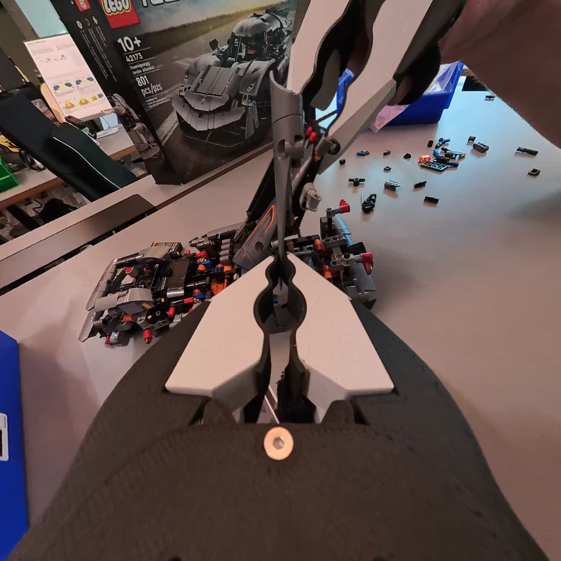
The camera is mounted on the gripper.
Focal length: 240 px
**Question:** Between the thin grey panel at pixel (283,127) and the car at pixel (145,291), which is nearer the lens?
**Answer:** the thin grey panel

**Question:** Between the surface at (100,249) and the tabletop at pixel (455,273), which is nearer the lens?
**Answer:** the tabletop at pixel (455,273)

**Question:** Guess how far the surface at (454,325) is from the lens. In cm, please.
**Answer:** ~19.3 centimetres

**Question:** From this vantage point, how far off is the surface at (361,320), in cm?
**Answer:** ~8.6 centimetres

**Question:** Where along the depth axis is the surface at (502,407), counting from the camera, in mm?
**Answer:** ~152 millimetres

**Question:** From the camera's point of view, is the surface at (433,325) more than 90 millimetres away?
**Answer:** yes

